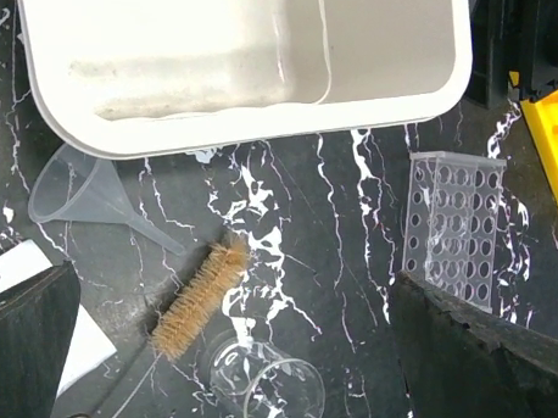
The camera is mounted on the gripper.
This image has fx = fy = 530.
Query: Should the TCP slide left or right to align with the brush at [216, 278]?
Result: left
Query: Approach-axis distance from fingertips to the brush at [216, 278], please. Report lengths in inches. Number only.
Result: 4.5
